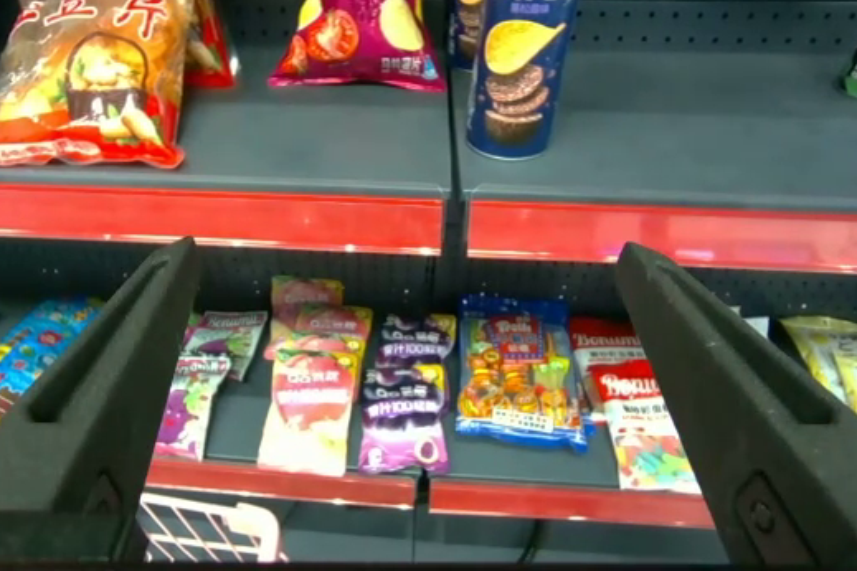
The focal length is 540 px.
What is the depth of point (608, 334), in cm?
78.9
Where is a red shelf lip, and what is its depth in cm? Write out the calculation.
Location: (233, 218)
Edges: (142, 241), (144, 188)
Apparent span = sqrt((144 - 142)^2 + (241 - 188)^2) = 53 px
Actual span ≈ 4.0 cm
Distance = focal length * actual span / apparent span = 540 * 4.0 / 53 = 40.8 cm
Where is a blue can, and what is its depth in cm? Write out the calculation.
Location: (530, 99)
Edges: (476, 58), (559, 70)
Apparent span = sqrt((559 - 476)^2 + (70 - 58)^2) = 84 px
Actual span ≈ 5.9 cm
Distance = focal length * actual span / apparent span = 540 * 5.9 / 84 = 37.9 cm
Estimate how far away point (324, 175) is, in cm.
39.9
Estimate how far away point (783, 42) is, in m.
0.574
